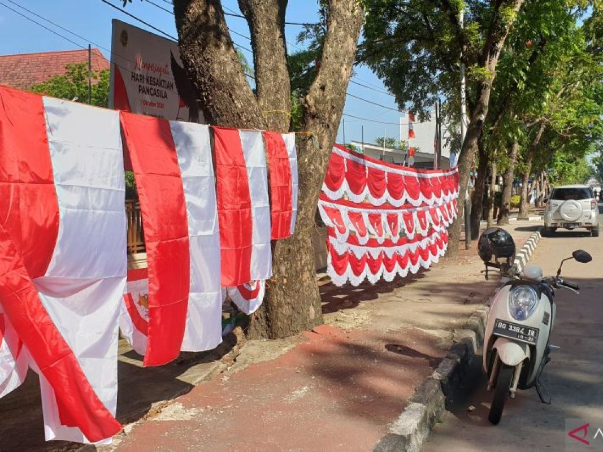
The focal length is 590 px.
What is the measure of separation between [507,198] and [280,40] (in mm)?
20191

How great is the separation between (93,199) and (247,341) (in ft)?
10.1

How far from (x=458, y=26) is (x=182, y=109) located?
6.60m

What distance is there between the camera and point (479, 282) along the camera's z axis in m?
9.74

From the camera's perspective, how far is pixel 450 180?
11799 mm

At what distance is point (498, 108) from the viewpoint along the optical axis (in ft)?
51.5

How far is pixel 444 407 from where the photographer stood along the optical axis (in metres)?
4.75

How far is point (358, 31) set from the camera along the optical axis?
21.0ft

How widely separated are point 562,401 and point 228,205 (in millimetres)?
3124

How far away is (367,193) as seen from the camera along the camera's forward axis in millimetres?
7533

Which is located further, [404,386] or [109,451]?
[404,386]

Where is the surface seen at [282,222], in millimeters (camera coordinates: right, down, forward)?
(-181, -35, 5520)

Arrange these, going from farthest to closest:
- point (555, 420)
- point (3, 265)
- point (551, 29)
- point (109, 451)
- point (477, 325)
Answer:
point (551, 29) > point (477, 325) > point (555, 420) > point (109, 451) > point (3, 265)

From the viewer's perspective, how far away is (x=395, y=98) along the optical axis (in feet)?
56.8

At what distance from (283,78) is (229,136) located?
1.75 metres

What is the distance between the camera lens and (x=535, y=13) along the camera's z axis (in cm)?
1226

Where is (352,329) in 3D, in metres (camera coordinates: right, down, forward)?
(0.58, 1.17, 6.60)

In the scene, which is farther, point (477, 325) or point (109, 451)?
point (477, 325)

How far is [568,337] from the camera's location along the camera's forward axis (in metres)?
6.59

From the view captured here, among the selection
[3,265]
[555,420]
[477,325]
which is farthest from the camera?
[477,325]

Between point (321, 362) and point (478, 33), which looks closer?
point (321, 362)

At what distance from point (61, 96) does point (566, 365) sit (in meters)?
19.9

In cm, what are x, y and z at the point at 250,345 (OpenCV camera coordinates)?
(-52, 121, 594)
